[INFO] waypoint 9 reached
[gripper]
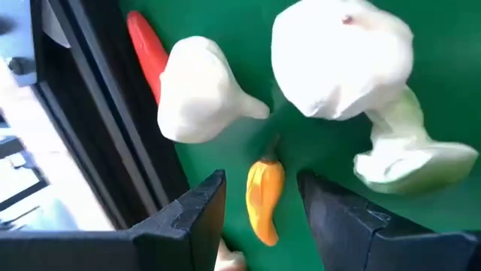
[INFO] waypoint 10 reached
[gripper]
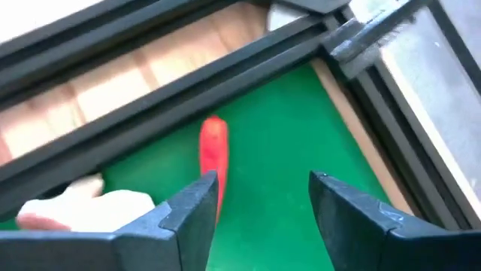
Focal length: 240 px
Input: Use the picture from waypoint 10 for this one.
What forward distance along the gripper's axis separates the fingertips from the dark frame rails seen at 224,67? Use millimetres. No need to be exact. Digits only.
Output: 36
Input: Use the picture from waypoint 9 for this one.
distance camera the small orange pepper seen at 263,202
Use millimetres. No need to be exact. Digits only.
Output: 111
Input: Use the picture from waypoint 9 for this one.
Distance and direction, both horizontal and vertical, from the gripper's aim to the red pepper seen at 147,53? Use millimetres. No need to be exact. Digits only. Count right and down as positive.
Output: (-51, -54)
